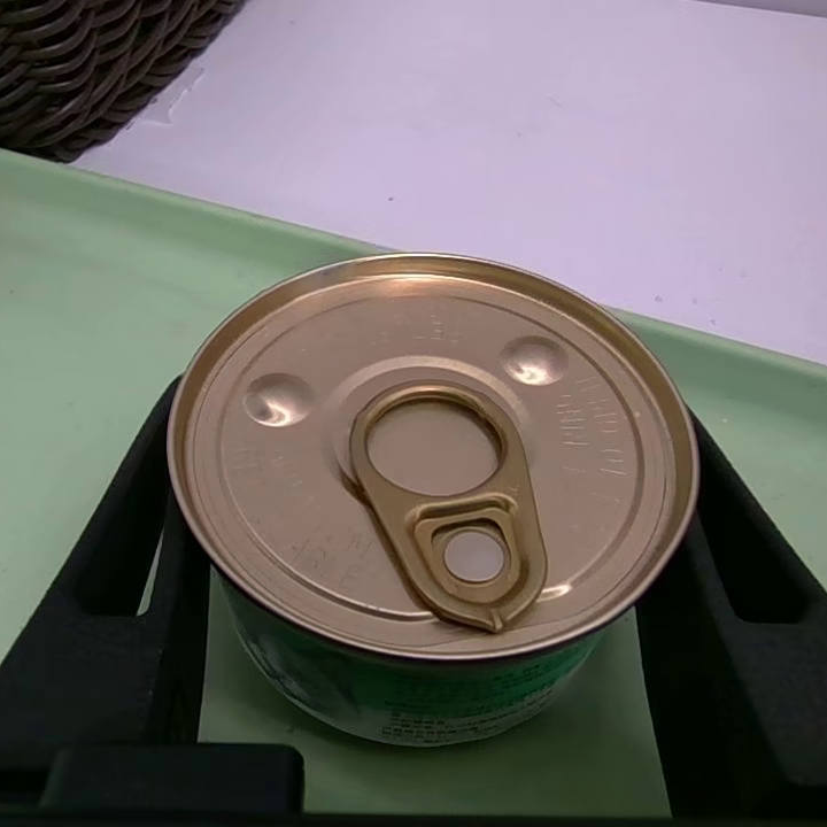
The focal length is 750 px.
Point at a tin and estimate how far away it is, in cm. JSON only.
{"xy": [430, 458], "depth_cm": 9.9}
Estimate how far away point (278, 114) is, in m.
0.22
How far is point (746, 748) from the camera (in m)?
0.08
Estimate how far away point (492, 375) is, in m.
0.11
